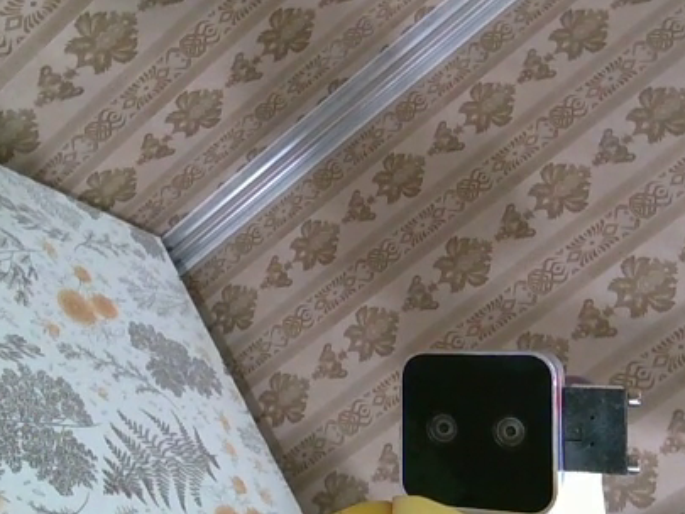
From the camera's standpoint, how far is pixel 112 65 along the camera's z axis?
662 mm

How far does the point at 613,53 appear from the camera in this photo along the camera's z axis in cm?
74.8

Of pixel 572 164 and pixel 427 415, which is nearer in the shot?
pixel 427 415

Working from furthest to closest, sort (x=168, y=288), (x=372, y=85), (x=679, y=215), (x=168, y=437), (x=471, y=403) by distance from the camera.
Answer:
(x=372, y=85)
(x=168, y=288)
(x=679, y=215)
(x=168, y=437)
(x=471, y=403)

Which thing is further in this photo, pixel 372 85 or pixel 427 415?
pixel 372 85

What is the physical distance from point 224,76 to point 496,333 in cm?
41.2

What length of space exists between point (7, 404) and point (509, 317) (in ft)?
1.600

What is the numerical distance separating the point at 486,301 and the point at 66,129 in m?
0.477

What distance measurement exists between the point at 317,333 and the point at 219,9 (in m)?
0.375

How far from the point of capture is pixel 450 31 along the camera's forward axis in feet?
2.716

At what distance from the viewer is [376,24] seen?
2.613 feet

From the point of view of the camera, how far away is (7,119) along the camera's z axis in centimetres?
64.7

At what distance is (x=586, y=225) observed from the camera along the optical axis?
0.708 m

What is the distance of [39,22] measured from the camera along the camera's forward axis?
595mm

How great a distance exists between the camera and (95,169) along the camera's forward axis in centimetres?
75.0

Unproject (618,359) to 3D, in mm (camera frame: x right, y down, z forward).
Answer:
(283, 105, 656)

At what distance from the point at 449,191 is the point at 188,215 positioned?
34.6 cm

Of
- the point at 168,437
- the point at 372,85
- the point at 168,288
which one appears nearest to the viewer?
the point at 168,437

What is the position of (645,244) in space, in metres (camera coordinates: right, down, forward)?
(0.320, -0.013, 0.678)

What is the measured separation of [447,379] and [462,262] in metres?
0.589

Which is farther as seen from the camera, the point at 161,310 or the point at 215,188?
the point at 215,188

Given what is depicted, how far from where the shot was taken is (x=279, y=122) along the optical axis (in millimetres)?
843

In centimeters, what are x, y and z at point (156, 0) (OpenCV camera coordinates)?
(-17.2, -23.8, 63.5)
